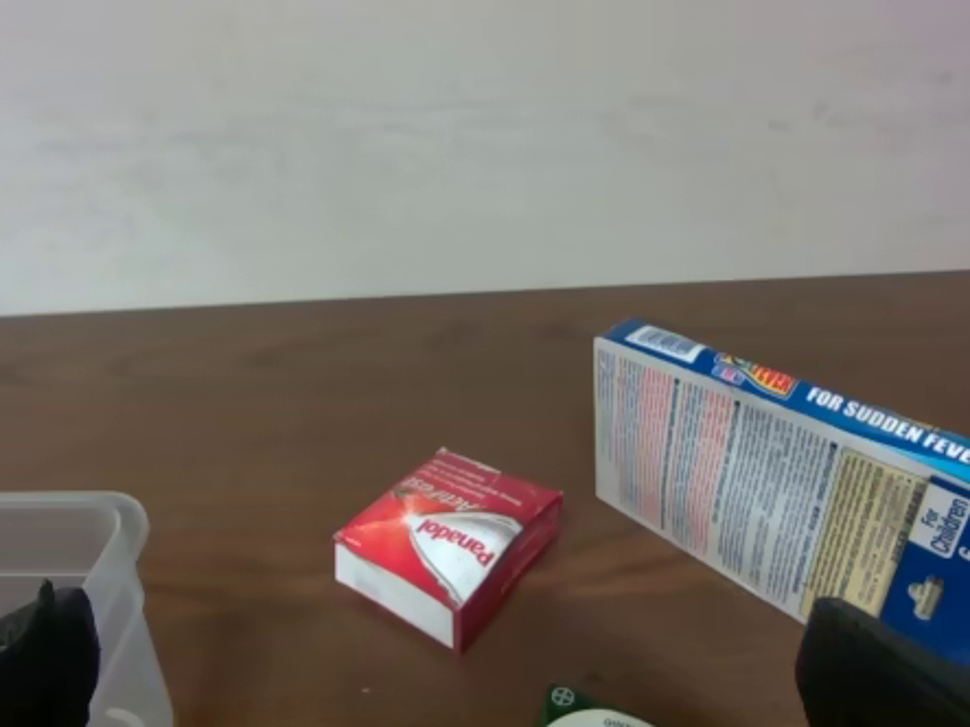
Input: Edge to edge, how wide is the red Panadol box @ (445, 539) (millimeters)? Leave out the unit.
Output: 70
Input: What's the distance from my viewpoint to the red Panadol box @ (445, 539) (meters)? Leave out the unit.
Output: 0.303
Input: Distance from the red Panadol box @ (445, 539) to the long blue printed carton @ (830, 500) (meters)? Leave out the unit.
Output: 0.150
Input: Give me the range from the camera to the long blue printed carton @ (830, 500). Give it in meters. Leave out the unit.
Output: 0.261
